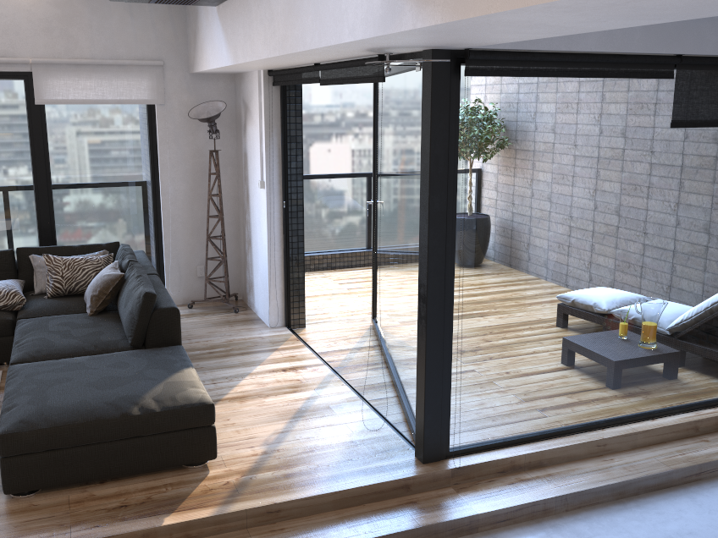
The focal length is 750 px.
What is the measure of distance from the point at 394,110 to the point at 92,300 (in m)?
2.45

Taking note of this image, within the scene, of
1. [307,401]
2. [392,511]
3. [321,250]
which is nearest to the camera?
[392,511]

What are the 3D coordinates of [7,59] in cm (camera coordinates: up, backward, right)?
(165, -588, -277)

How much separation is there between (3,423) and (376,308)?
323cm

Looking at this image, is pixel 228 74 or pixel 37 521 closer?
pixel 37 521

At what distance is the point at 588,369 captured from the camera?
4.19m

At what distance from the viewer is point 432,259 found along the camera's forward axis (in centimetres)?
363

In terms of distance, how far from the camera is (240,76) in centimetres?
641

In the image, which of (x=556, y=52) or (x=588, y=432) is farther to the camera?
(x=588, y=432)

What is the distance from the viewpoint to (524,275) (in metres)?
3.89

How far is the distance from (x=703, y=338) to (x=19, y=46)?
5.42 meters

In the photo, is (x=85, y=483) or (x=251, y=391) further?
(x=251, y=391)

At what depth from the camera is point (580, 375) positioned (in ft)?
13.7

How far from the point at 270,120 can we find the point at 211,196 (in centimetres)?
108

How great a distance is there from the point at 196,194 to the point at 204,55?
1.38m

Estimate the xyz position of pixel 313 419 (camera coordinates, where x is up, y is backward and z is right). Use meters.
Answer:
(-0.88, -4.38, -0.26)

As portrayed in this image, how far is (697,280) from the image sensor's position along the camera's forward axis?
14.3 feet

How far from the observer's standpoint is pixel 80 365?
4205mm

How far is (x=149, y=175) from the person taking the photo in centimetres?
659

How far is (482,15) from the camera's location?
2074 millimetres

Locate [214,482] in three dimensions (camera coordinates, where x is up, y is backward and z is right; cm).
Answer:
(-104, -366, -70)

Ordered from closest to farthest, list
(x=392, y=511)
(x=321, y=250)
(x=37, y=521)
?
(x=37, y=521)
(x=392, y=511)
(x=321, y=250)

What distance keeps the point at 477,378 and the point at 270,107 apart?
292 cm
